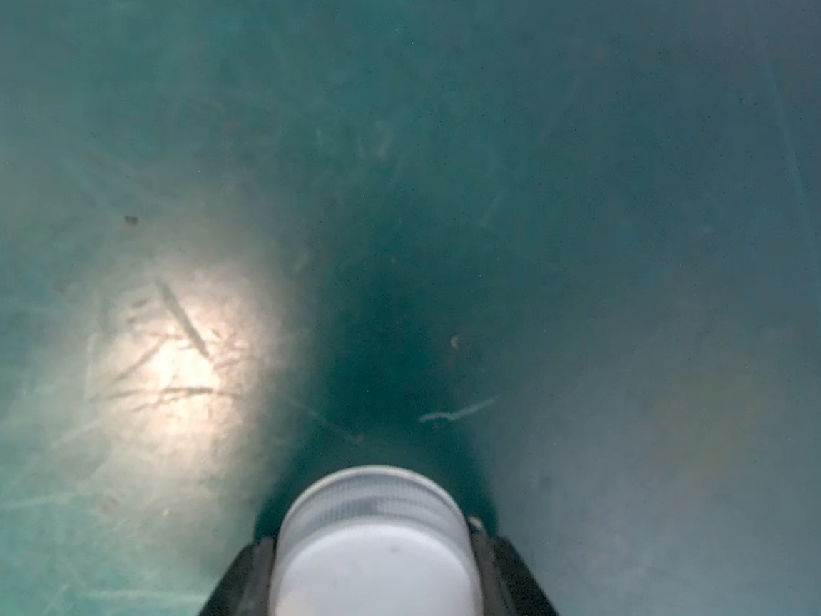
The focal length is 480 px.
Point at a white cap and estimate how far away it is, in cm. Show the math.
Position in the image: (374, 574)
Opposite edges: (271, 589), (480, 589)
Apparent size = 480 - 271 = 209 px
Physical size: about 3.6 cm
Depth = focal length * physical size / apparent size = 480 * 3.6 / 209 = 8.3 cm
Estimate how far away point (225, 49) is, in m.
0.07
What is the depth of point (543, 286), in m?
0.08
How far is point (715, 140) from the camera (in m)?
0.08
